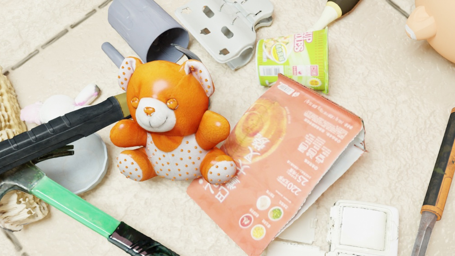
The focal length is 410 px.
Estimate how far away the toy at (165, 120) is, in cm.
52.8
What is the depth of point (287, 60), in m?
0.586
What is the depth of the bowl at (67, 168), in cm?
61.4
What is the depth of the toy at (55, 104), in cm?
63.6
